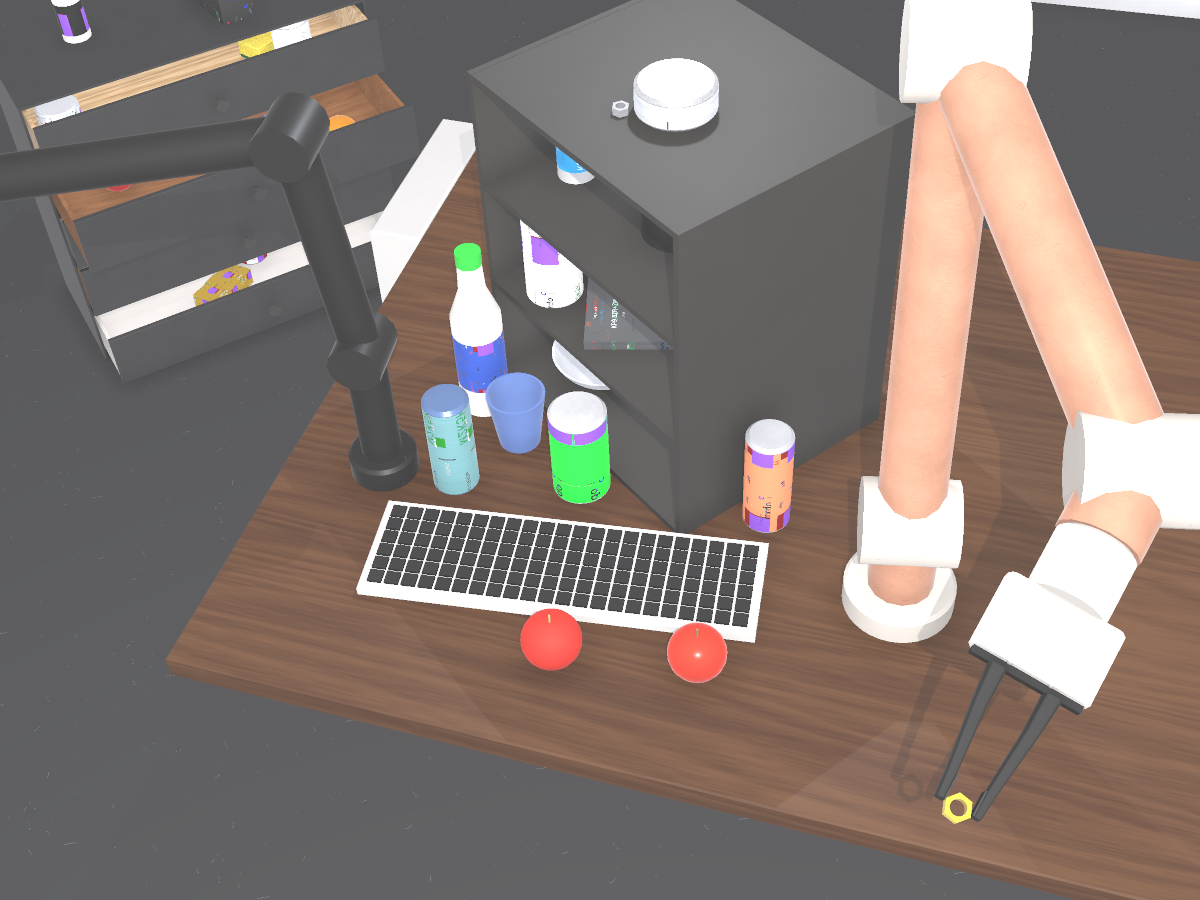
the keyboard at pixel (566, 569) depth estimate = 174 centimeters
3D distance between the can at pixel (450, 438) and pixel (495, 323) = 16 centimeters
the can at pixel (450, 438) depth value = 177 centimeters
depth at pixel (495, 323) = 184 centimeters
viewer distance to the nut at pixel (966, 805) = 117 centimeters
